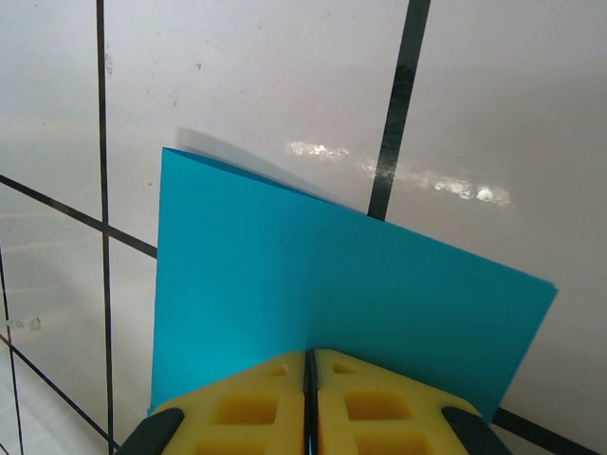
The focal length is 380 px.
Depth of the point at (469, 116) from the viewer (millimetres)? 65 mm or so.
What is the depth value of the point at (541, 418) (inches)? Looks like 2.7 in.
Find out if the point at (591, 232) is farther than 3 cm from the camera Yes.
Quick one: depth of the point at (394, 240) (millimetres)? I'd say 76 mm.
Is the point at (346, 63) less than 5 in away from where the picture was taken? Yes.
